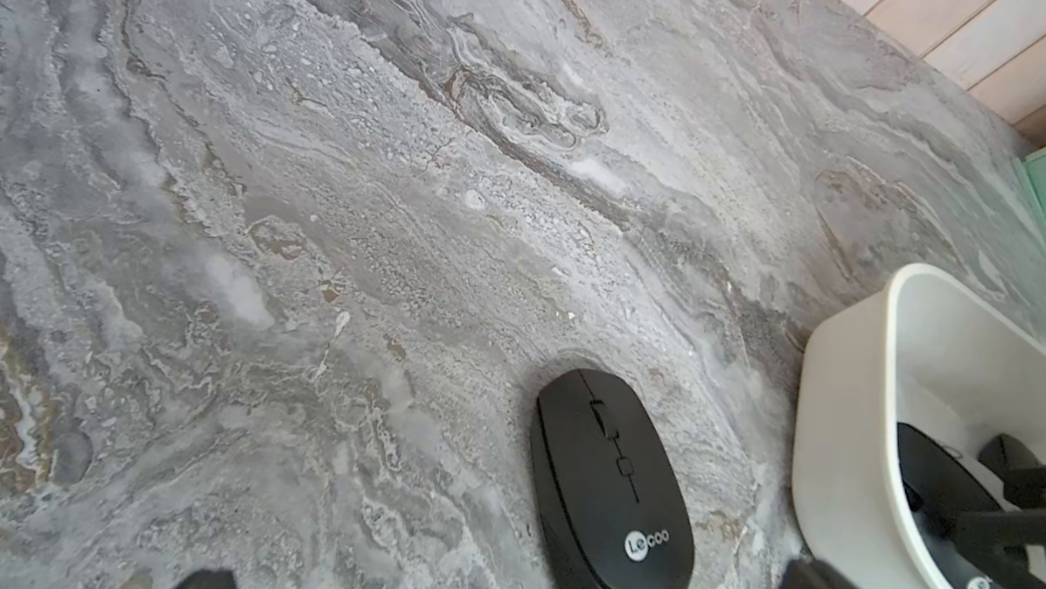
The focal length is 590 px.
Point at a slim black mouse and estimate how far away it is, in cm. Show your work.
Pixel: (607, 489)
Edges: (541, 527), (677, 483)
Size in pixels = sqrt((677 - 541)**2 + (527 - 483)**2) = 143 px
True size ~ 5.6 cm
Depth = focal length * true size / size in pixels = 590 * 5.6 / 143 = 23.1 cm
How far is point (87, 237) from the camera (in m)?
0.205
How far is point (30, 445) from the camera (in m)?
0.176
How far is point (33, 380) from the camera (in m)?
0.183
